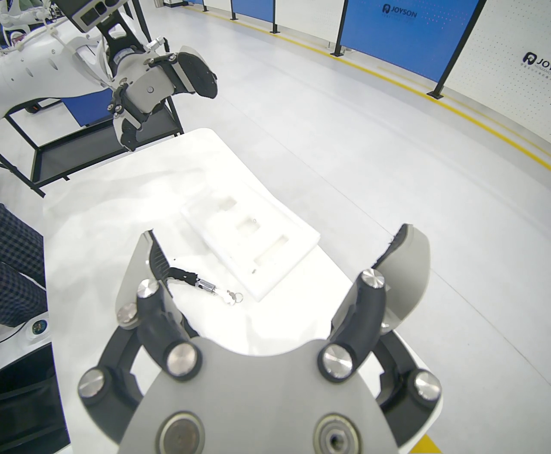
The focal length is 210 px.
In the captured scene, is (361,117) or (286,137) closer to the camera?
(286,137)

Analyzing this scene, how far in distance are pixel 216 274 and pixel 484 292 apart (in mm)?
1387

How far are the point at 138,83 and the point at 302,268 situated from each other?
433mm

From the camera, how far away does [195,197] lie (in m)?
0.589

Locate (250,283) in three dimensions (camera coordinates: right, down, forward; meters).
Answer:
(-0.037, 0.134, 0.416)

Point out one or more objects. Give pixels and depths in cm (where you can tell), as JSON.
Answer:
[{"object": "white foam tray", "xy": [254, 240], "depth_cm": 48.1}, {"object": "ring", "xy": [237, 296]}]

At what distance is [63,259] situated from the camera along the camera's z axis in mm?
485

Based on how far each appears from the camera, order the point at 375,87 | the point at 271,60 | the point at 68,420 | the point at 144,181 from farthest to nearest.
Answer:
the point at 271,60 > the point at 375,87 > the point at 144,181 > the point at 68,420

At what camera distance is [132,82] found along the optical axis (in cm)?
24.7

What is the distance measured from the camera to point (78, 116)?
160.6 centimetres

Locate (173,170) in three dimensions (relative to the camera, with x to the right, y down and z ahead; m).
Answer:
(-0.301, -0.152, 0.651)

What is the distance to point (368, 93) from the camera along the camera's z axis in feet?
6.721

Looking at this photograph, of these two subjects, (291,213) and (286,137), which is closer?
(291,213)

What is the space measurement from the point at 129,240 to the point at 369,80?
107.93 inches

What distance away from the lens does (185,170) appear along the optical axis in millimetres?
650

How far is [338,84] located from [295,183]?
1544 mm

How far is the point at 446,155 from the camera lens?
1551 millimetres

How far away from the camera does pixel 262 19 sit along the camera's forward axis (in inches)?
111.98
